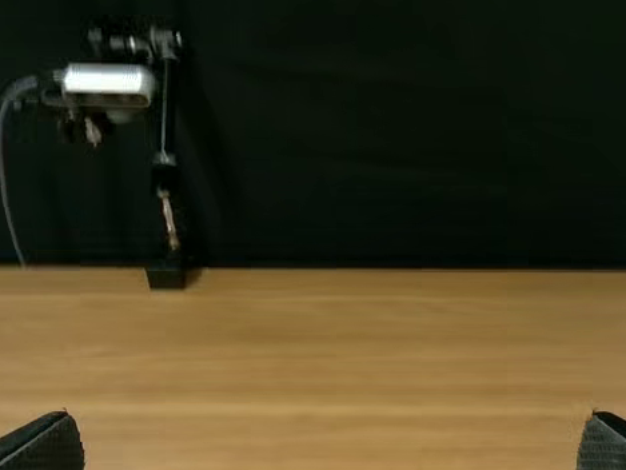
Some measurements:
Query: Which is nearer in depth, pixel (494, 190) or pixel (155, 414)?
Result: pixel (155, 414)
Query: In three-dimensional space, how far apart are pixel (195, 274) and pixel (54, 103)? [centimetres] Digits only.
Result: 27.0
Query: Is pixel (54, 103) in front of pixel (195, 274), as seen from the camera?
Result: Yes.
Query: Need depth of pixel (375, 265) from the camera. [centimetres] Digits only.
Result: 79.9
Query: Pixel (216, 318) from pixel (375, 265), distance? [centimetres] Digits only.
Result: 28.8
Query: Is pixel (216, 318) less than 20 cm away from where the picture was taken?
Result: No.
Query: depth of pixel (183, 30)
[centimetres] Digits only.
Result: 66.4
